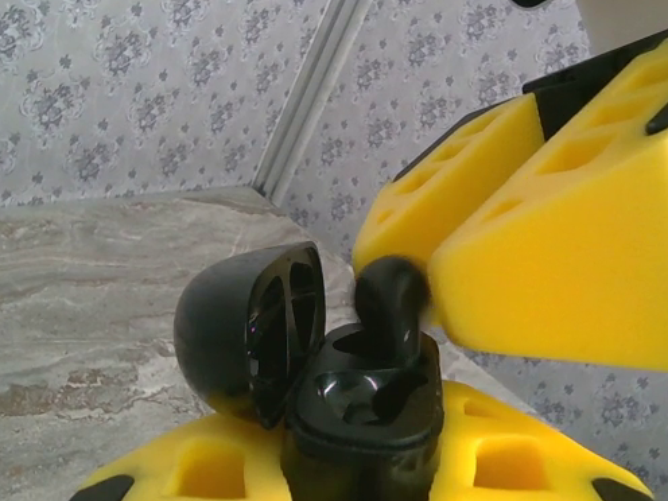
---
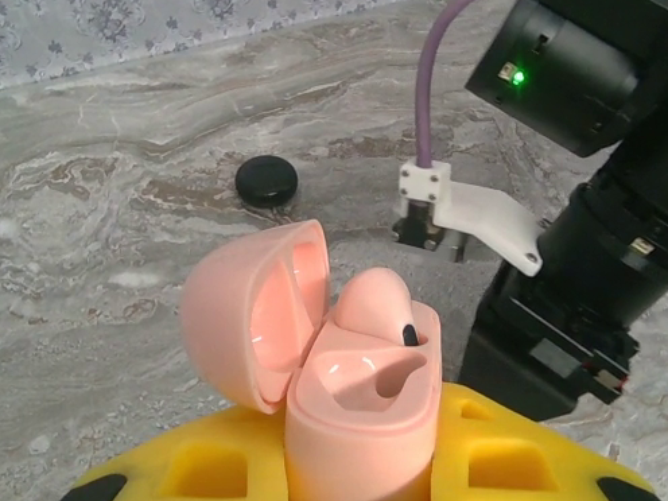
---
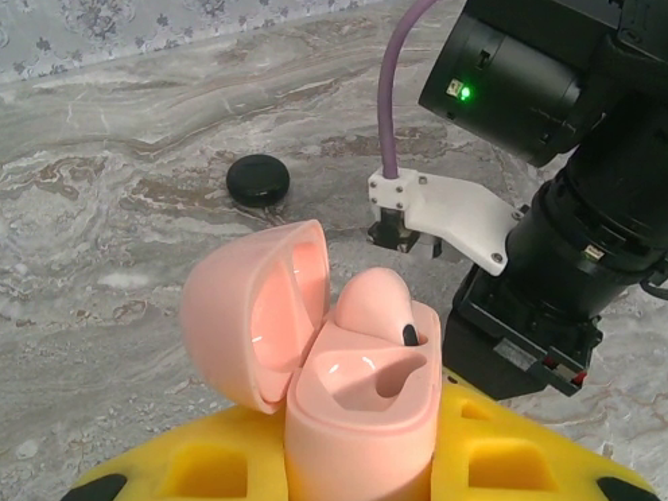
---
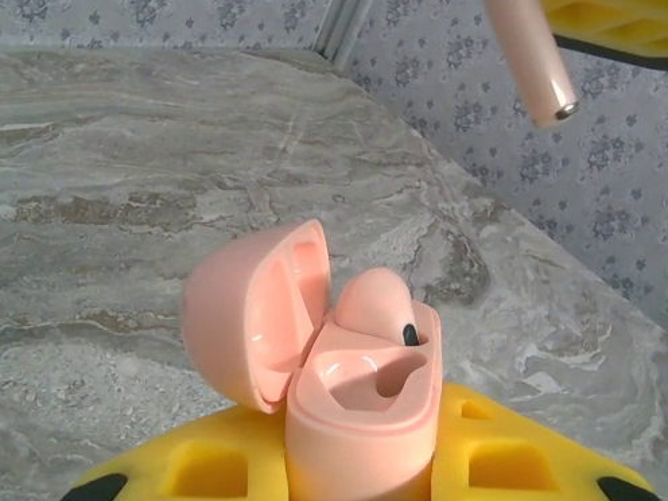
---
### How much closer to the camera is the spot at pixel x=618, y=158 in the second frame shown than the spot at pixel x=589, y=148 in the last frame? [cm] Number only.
44.3

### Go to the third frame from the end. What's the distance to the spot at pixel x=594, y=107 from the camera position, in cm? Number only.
18.4

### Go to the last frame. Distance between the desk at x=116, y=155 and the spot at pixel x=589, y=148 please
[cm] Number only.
54.2

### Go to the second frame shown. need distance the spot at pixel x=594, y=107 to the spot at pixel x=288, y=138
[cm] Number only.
31.9

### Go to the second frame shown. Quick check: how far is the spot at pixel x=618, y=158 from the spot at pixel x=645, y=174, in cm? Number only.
1.3

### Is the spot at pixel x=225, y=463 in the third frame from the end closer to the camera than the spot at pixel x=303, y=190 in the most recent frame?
yes

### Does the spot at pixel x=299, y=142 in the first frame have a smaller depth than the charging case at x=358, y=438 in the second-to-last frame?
no

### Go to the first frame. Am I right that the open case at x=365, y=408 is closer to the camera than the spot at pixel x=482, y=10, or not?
yes

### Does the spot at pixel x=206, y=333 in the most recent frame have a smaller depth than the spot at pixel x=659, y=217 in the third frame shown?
yes

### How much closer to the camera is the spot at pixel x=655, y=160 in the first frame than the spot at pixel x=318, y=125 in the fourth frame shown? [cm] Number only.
52.8

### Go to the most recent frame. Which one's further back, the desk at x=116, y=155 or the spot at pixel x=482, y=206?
spot at pixel x=482, y=206

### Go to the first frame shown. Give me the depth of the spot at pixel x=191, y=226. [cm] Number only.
64.7

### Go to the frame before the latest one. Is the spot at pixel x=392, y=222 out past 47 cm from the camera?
no

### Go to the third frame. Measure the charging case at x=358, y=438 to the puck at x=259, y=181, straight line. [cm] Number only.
35.5

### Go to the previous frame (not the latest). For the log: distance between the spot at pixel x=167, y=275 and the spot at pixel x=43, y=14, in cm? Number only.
28.8

